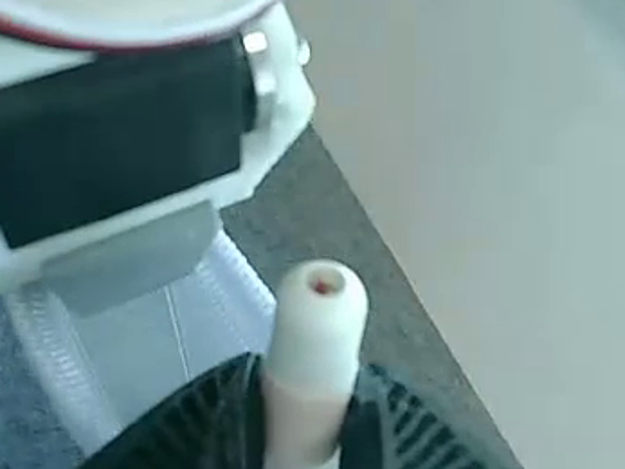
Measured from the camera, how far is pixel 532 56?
1.714ft

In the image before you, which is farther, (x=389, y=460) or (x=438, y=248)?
(x=438, y=248)

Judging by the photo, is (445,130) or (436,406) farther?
(445,130)

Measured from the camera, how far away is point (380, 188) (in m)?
0.592

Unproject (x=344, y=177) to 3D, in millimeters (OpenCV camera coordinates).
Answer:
(24, -42, 594)

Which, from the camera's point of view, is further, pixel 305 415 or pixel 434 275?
pixel 434 275

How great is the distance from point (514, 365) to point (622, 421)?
0.073m

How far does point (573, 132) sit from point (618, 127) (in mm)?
28

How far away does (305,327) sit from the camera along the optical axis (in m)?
0.115

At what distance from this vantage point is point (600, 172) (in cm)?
48.7

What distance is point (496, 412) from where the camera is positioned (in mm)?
519

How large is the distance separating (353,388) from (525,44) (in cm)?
44.9

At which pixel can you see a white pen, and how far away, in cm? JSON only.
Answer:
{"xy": [314, 332], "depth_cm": 11.5}

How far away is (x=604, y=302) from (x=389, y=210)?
168mm

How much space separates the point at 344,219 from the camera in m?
0.551

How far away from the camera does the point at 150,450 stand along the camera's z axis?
10.5cm

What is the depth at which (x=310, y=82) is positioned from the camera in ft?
2.120

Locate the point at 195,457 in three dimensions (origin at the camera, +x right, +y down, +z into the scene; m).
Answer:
(-0.015, 0.028, 0.104)
